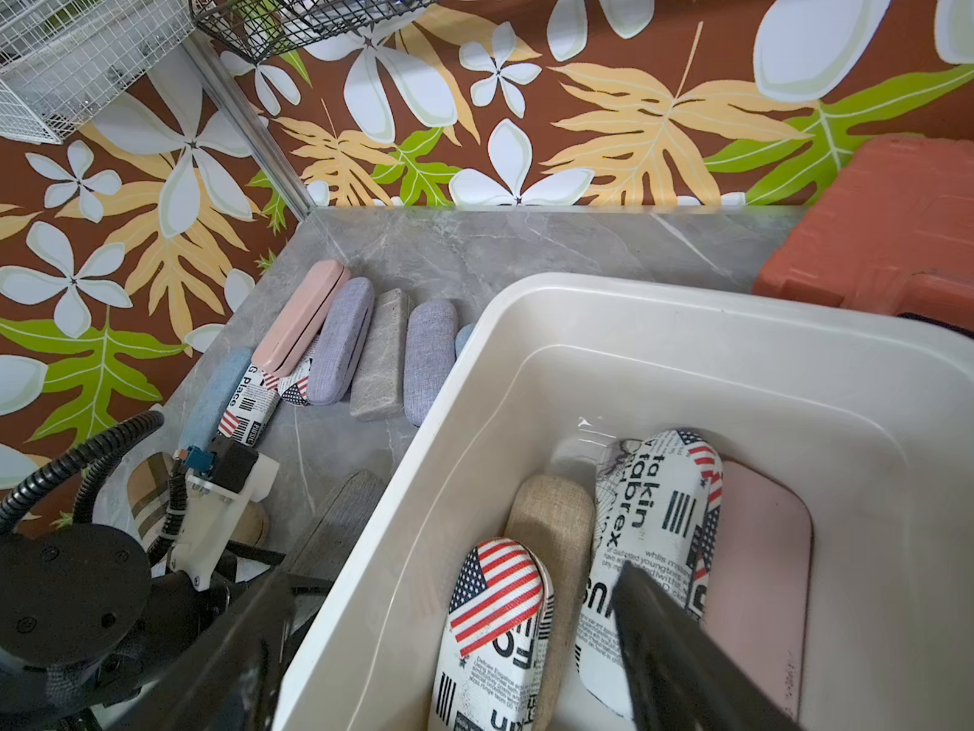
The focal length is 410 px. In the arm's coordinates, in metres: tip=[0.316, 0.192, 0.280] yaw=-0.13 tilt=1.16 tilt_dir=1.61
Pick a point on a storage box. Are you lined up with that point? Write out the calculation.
Storage box: at (869, 409)
Where the gripper would land, going straight down: (574, 675)
Offset right in the image ≈ 0.172 m
Offset up in the image ≈ 0.089 m
Image right, in the arm's axes = (cos(yaw), sin(yaw)) = (cos(-0.13), sin(-0.13)) = (0.992, -0.130)
Image up, in the arm's axes = (-sin(yaw), cos(yaw)) = (0.130, 0.992)
Move = offset right * image right + offset up * image up = 0.172 * (0.992, -0.130) + 0.089 * (0.130, 0.992) = (0.182, 0.066) m
Target = tip + move = (0.316, 0.192) + (0.182, 0.066) = (0.498, 0.258) m
Length of the move = sqrt(0.182^2 + 0.066^2) = 0.194 m
Lined up (within 0.02 m)? 0.194 >= 0.02, so no
